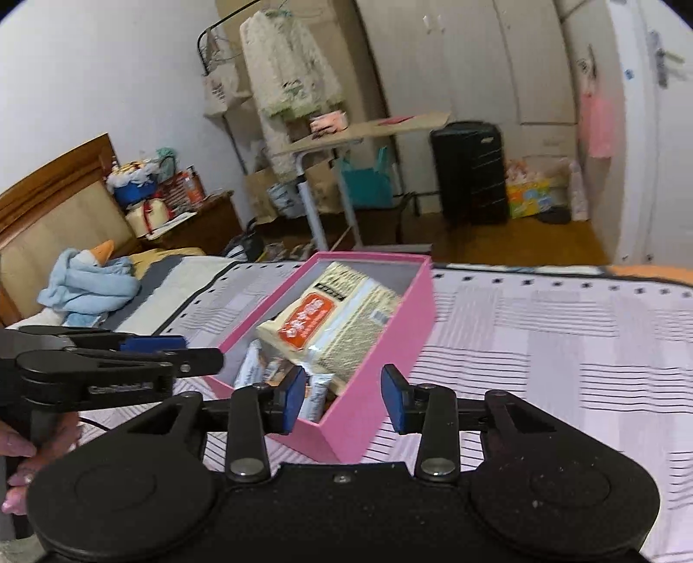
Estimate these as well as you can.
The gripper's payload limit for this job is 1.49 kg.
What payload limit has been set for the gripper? The payload limit is 1.49 kg.
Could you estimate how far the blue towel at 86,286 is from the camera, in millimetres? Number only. 764
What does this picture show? It shows a black gripper in front of an open pink box of packaged items on a bed in a bedroom.
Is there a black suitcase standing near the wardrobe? Yes, there is.
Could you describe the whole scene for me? A pink-sided box holding several packages sits on a bed with a white, dark-patterned cover, with black gripper parts in the foreground. A hand holding another black device shows at the left. Behind the bed are a small desk, hanging clothes, a black suitcase and pale wardrobe doors.
